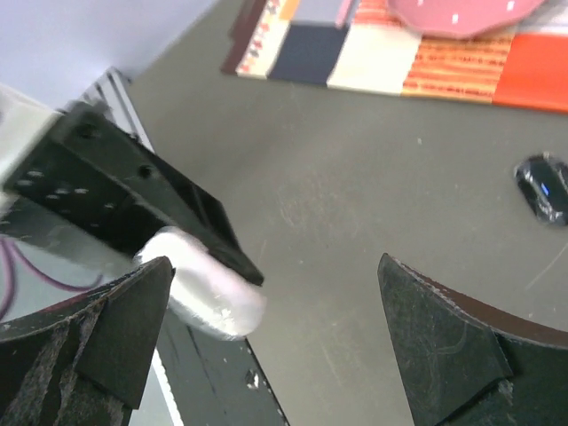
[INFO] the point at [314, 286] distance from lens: 38.3 cm.
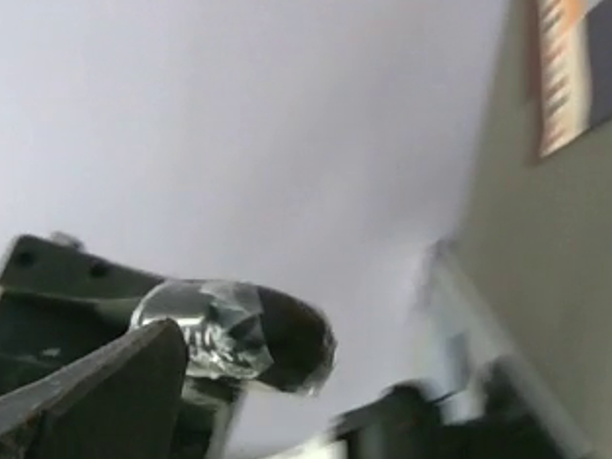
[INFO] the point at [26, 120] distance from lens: 72.5 cm.
